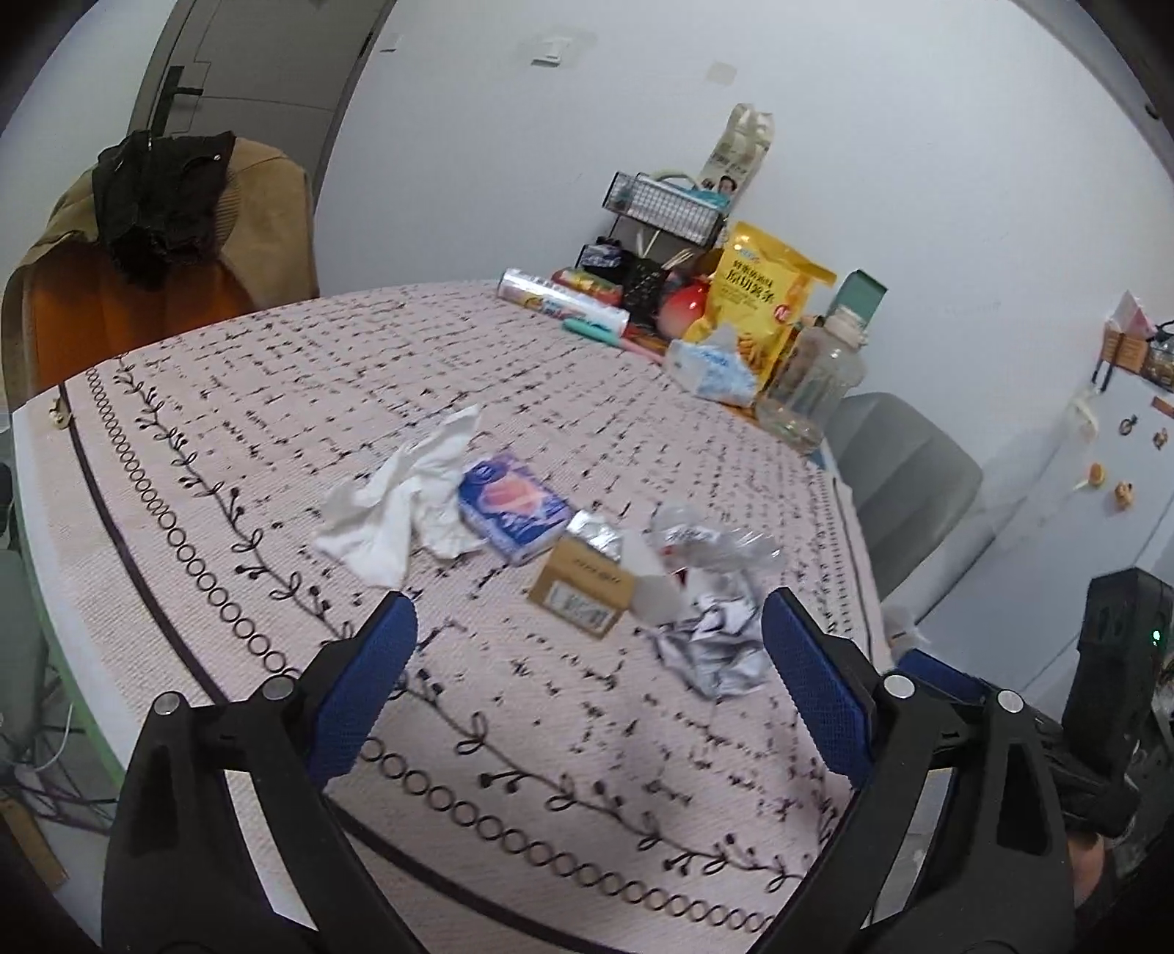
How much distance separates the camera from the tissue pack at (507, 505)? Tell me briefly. About 0.255 m from the camera.
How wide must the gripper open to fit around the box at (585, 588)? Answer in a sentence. It's about 0.045 m across.
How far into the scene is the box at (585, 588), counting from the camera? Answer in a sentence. That's 0.216 m.
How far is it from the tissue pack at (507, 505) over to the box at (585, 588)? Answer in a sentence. It comes to 0.070 m.
